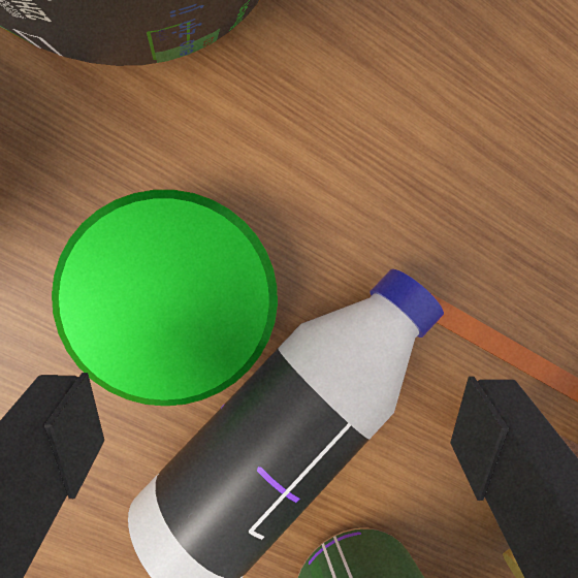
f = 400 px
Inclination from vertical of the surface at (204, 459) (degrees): 34 deg
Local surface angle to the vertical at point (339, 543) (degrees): 0 deg
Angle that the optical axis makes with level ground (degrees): 79 deg
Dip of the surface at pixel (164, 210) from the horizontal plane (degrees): 0 deg
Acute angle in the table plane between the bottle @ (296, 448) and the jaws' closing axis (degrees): 46 deg
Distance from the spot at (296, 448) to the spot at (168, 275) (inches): 3.1 inches
